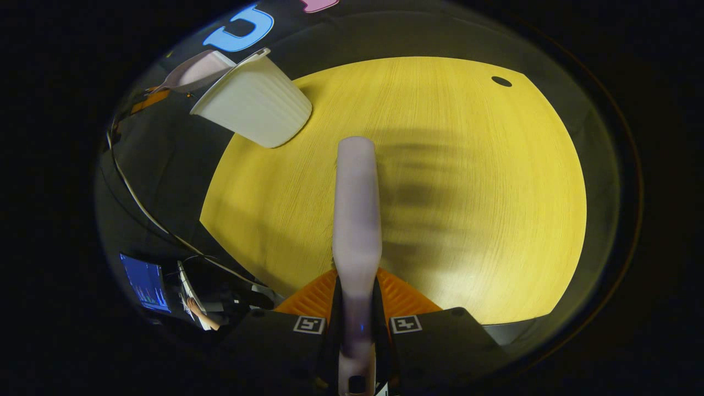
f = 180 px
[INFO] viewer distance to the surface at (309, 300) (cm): 9.0
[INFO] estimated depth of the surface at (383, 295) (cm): 9.6
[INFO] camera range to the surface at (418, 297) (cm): 9.1
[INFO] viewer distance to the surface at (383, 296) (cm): 9.6
